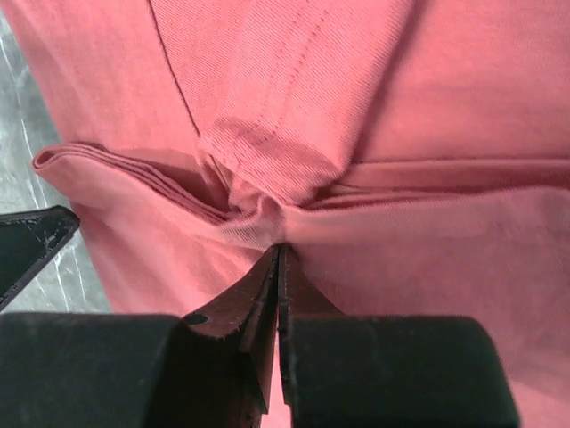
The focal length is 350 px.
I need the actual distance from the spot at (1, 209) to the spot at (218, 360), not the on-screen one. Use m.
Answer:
0.328 m
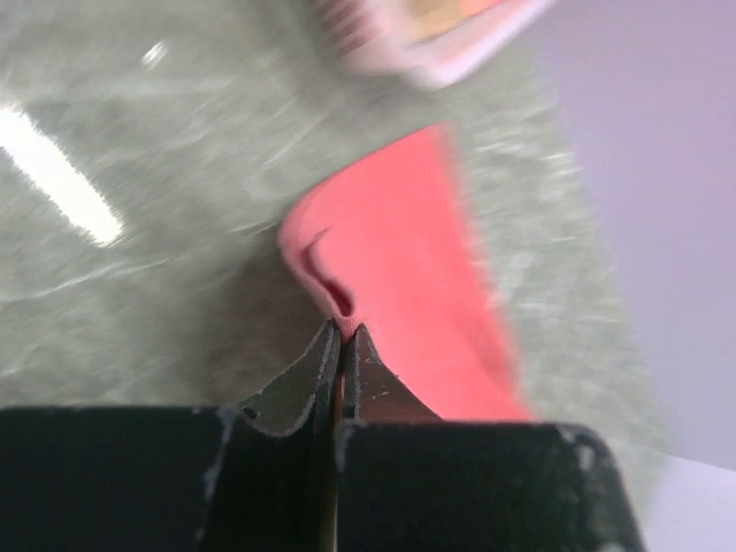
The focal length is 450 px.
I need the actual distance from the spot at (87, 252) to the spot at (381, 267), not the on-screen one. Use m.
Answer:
0.216 m
